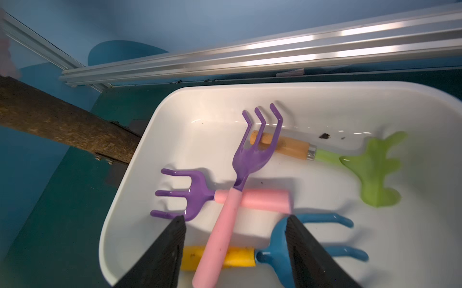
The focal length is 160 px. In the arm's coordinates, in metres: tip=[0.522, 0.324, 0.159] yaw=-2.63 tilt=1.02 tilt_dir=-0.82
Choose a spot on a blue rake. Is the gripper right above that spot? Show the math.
Blue rake: at (271, 251)
Where the gripper would land: (269, 235)
Gap right in the picture ≈ 0.001 m
Gap up in the picture ≈ -0.016 m
Picture right, in the arm's axes = (cos(yaw), sin(yaw)) = (cos(-2.63), sin(-2.63)) = (-0.872, -0.490)
Picture up, in the arm's axes = (-sin(yaw), cos(yaw)) = (0.490, -0.872)
Move = gap right × picture right + gap up × picture up = 0.001 × (-0.872, -0.490) + (-0.016) × (0.490, -0.872) = (-0.009, 0.013) m
New position = tip + move = (0.522, 0.324) + (-0.009, 0.013) = (0.513, 0.337) m
Distance to move = √((-0.009)² + 0.013²) = 0.016 m
Lined up (within 0.02 m)? 0.016 < 0.02, so yes
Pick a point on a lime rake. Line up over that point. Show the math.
Lime rake: at (375, 171)
Where the gripper would land: (269, 235)
Gap right in the picture ≈ 0.127 m
Gap up in the picture ≈ 0.059 m
Picture right, in the arm's axes = (cos(yaw), sin(yaw)) = (cos(-2.63), sin(-2.63)) = (-0.872, -0.490)
Picture up, in the arm's axes = (-sin(yaw), cos(yaw)) = (0.490, -0.872)
Move = gap right × picture right + gap up × picture up = 0.127 × (-0.872, -0.490) + 0.059 × (0.490, -0.872) = (-0.082, -0.114) m
New position = tip + move = (0.522, 0.324) + (-0.082, -0.114) = (0.440, 0.210) m
Distance to move = √((-0.082)² + (-0.114)²) = 0.140 m
Already lined up (within 0.02 m)? 0.140 ≥ 0.02, so no
